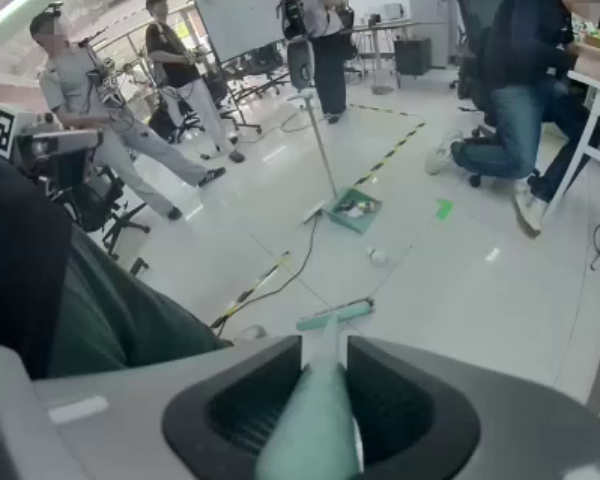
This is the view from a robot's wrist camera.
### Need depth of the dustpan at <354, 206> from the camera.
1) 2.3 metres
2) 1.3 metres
2)

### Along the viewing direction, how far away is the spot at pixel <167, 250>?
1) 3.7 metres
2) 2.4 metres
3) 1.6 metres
3)

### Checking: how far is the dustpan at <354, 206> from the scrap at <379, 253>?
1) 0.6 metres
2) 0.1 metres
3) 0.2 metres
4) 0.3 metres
4)

